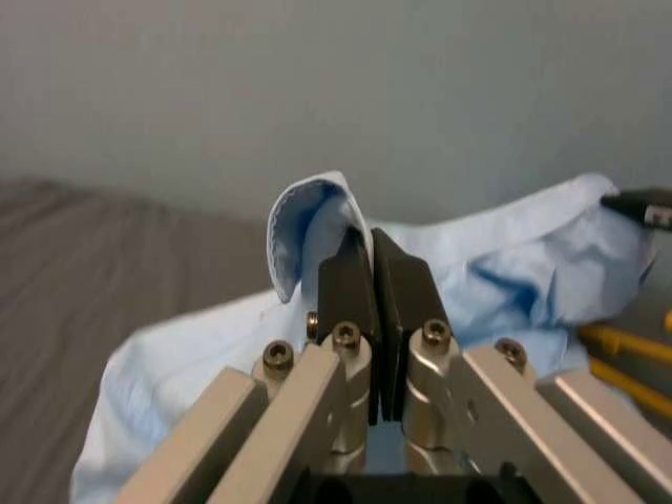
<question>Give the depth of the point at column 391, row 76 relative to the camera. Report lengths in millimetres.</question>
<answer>518 millimetres</answer>
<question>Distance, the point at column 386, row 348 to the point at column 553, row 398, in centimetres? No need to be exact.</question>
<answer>4 centimetres</answer>
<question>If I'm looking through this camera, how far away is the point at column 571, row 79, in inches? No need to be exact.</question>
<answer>20 inches</answer>
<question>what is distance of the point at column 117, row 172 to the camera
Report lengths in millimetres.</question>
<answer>613 millimetres</answer>
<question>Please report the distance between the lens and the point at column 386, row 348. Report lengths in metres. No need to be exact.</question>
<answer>0.10 metres</answer>
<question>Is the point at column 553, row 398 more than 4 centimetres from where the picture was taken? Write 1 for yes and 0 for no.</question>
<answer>1</answer>
